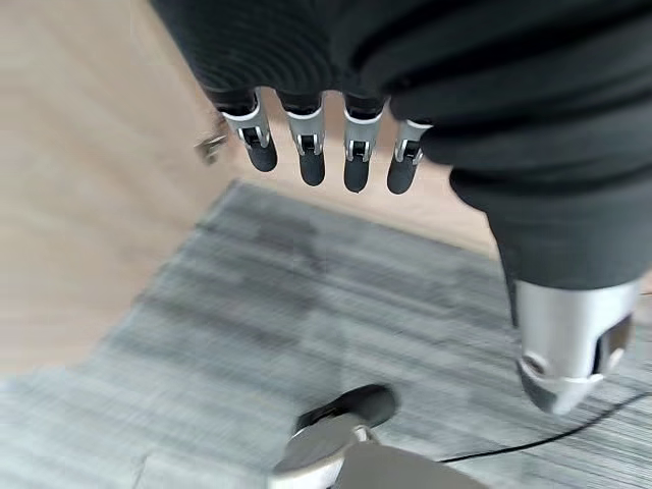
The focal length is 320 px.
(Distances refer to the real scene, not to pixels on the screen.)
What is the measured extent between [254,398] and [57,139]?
1.495 feet

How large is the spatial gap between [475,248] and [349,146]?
20.75 inches

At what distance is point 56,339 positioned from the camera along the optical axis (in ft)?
1.372

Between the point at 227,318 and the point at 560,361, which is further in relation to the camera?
the point at 227,318

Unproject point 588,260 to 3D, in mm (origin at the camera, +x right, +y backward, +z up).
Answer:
(73, -92, 1)

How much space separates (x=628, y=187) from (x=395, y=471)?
8.97 inches

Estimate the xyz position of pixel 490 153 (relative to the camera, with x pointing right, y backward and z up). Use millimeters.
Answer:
(35, -70, 24)

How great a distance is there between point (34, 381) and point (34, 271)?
0.363 meters

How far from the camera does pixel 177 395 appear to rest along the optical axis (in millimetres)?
553

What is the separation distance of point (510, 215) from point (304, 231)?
55.8 cm

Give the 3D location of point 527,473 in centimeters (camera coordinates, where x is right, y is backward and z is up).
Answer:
(33.0, -54.4, -35.8)

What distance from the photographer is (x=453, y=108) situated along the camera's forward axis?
0.064 metres

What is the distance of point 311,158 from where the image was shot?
172mm

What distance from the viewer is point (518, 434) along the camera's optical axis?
55.8 cm

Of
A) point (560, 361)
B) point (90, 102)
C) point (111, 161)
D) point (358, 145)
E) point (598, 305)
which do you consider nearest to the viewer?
point (598, 305)

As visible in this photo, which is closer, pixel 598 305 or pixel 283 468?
pixel 598 305

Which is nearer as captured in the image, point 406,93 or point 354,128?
point 406,93

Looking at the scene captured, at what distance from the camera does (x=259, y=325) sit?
586mm

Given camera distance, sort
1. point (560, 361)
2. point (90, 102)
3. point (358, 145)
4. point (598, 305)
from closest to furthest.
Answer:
1. point (598, 305)
2. point (560, 361)
3. point (358, 145)
4. point (90, 102)

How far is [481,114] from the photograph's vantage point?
0.210 feet

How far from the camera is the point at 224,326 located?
583 mm

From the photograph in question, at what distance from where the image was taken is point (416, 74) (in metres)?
0.061

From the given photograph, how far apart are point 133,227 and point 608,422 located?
83.3cm
